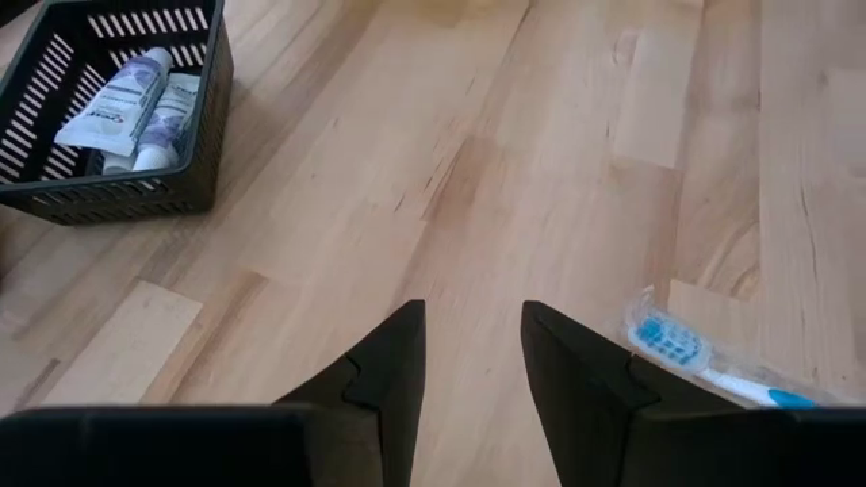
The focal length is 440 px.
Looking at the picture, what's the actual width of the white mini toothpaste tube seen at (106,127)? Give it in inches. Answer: 1.4 inches
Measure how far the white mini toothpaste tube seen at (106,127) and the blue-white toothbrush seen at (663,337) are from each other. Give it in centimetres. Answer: 32.3 centimetres
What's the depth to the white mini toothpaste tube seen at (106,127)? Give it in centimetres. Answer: 25.1 centimetres
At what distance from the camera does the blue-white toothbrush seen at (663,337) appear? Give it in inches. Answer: 8.2 inches
